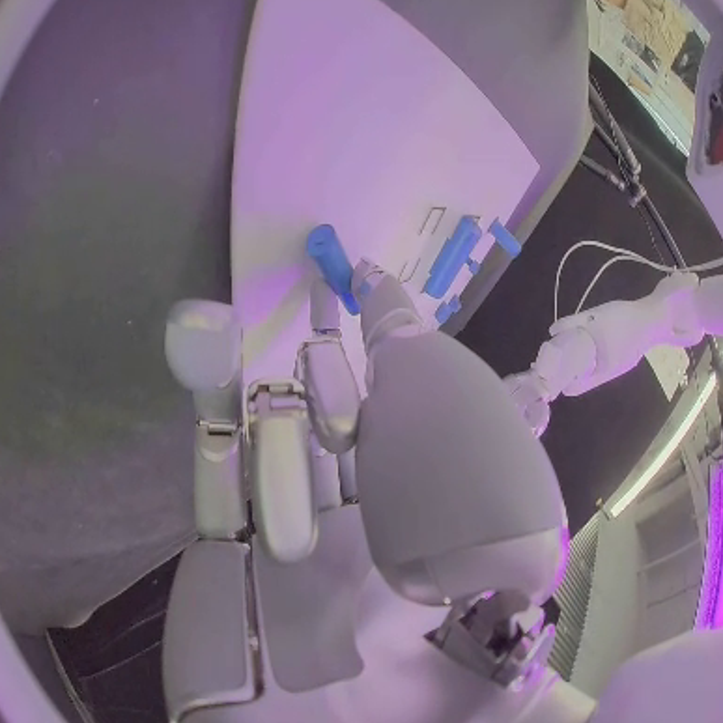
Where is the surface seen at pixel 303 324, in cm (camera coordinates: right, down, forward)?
(-3.7, -1.9, 15.7)

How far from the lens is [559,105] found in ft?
0.559

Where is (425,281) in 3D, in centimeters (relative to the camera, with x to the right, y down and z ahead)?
(5.3, -5.4, 20.4)

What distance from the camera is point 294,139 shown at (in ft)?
0.240

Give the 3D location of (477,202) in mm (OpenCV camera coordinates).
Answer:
(108, -121, 204)

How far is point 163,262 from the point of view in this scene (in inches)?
2.89

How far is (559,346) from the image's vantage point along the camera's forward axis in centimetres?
32.9

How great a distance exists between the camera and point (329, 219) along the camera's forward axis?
0.111m

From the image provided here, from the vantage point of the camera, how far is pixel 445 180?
148mm

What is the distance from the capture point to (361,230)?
0.433ft

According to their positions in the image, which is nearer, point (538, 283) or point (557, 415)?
point (538, 283)

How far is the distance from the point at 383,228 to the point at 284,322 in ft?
0.242

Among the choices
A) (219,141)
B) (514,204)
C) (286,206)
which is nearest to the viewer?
(219,141)

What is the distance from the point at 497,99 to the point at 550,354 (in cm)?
33.3

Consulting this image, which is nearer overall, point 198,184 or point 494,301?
point 198,184

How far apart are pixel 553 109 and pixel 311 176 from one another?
0.292 m

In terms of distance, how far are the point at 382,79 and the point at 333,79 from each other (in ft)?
0.073

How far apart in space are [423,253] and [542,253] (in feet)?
2.410

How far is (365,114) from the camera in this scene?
0.082 m

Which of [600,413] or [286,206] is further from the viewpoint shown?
[600,413]

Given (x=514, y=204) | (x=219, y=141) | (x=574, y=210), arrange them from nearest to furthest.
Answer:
(x=219, y=141)
(x=514, y=204)
(x=574, y=210)

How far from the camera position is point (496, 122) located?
13.3 cm

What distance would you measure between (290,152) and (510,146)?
0.210 metres
